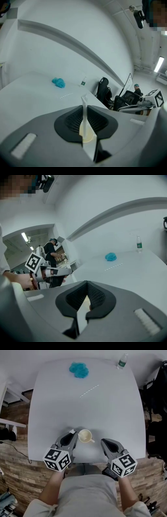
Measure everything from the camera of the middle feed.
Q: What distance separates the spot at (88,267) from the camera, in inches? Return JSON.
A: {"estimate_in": 25.9}
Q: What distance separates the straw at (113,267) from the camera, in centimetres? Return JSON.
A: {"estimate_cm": 42.7}
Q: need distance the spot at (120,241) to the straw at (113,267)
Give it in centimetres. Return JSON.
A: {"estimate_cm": 58.7}
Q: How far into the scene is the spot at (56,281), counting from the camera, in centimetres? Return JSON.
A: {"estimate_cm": 20.0}
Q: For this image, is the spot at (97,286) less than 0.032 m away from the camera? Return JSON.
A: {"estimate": false}
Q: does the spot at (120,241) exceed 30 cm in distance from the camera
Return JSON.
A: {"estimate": true}
